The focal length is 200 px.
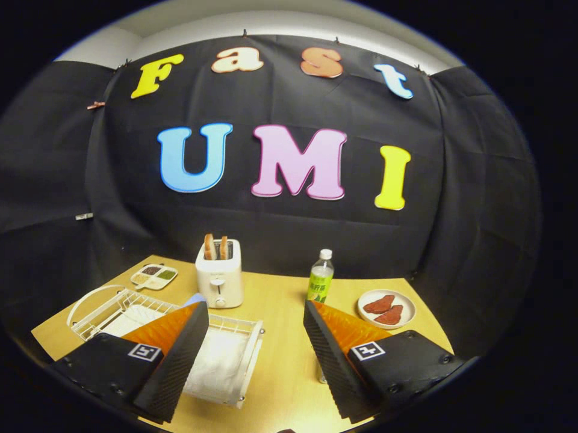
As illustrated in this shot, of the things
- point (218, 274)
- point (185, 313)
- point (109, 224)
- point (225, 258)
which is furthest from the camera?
point (109, 224)

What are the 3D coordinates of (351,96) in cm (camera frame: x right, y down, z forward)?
(28.7, -57.4, 64.8)

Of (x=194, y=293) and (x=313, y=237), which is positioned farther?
(x=313, y=237)

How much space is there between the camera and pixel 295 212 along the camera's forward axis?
2.423 ft

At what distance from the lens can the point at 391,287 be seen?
649 mm

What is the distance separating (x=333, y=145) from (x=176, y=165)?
0.613m

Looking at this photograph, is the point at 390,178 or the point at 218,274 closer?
the point at 218,274

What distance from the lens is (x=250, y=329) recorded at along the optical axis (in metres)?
0.408

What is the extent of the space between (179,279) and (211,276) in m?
0.264

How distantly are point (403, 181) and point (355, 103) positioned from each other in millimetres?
422

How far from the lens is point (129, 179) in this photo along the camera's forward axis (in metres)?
0.655

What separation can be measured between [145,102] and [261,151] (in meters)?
0.650

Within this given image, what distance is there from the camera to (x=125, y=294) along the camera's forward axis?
363 mm

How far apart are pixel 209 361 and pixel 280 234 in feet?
1.841

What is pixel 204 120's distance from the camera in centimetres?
63.2

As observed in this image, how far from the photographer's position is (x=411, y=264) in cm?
84.8

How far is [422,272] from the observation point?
2.730 ft

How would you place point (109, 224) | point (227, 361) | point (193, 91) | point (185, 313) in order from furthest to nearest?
point (109, 224)
point (193, 91)
point (227, 361)
point (185, 313)

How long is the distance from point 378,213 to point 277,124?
0.562 meters

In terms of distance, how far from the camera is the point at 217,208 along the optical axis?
2.355 feet

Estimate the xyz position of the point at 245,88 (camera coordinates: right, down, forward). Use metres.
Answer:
(-0.144, -0.594, 0.613)

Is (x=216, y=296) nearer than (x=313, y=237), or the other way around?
(x=216, y=296)

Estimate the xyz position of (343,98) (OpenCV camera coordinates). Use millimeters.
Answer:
(245, -551, 650)
